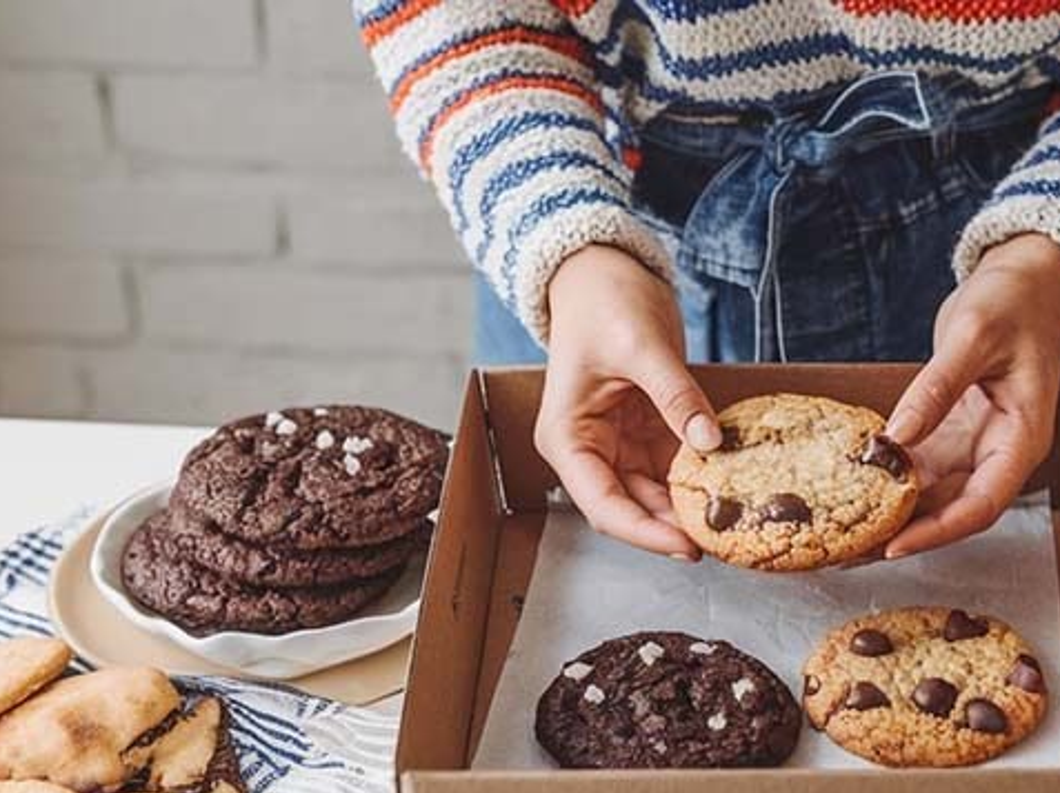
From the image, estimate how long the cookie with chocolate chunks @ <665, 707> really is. 89 mm
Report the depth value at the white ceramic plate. 1068 mm
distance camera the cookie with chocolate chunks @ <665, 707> 1011 mm
